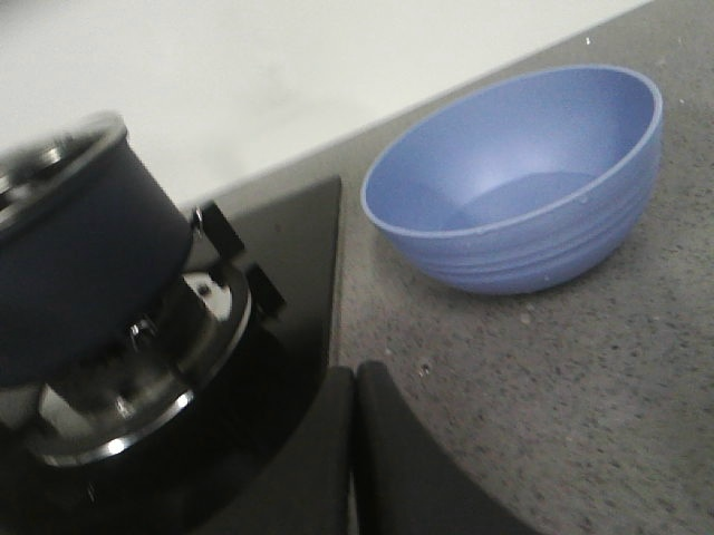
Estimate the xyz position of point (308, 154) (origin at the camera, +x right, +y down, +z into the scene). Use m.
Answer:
(-0.058, -0.111, 0.599)

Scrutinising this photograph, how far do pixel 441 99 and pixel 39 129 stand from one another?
1.395 feet

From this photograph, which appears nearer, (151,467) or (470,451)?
(470,451)

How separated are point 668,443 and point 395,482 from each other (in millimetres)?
171

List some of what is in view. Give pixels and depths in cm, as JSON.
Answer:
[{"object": "light blue bowl", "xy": [524, 180], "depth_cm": 33.4}]

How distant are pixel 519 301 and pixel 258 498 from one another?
23.8 centimetres

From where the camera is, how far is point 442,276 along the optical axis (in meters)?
0.26

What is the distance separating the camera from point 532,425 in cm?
22.9

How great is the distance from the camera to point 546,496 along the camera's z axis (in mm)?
204

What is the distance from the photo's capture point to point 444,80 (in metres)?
0.57

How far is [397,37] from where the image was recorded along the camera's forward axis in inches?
21.63

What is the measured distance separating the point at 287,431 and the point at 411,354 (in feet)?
0.25

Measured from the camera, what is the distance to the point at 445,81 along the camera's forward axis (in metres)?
0.57

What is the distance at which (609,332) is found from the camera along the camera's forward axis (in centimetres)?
24.7

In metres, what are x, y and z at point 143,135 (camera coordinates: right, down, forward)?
(-0.235, -0.130, 0.593)

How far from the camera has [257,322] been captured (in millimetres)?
369

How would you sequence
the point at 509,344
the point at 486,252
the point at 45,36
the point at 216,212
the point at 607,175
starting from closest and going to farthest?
the point at 607,175
the point at 486,252
the point at 509,344
the point at 216,212
the point at 45,36

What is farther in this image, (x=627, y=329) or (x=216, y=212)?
(x=216, y=212)
